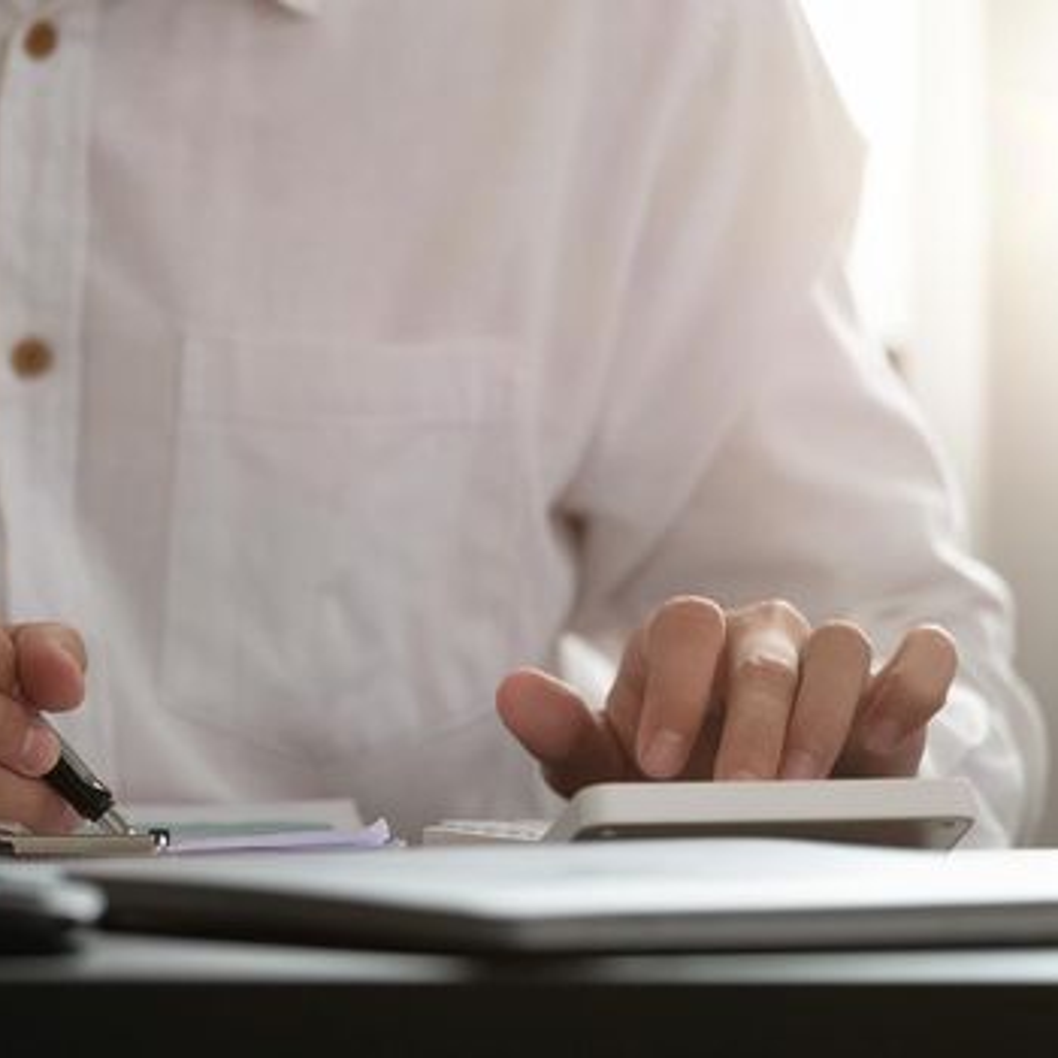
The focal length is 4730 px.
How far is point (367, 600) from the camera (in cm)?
173.2
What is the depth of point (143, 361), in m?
1.71
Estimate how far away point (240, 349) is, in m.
1.72
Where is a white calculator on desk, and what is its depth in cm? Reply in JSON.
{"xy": [745, 811], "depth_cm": 115.4}
